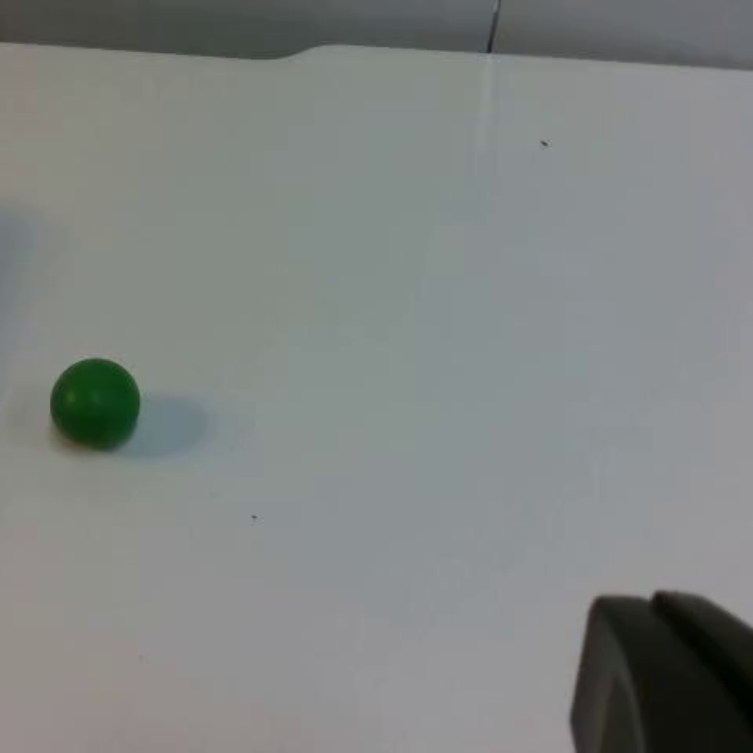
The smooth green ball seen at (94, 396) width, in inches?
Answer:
1.7 inches
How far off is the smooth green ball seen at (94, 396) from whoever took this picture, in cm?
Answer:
45.4 centimeters
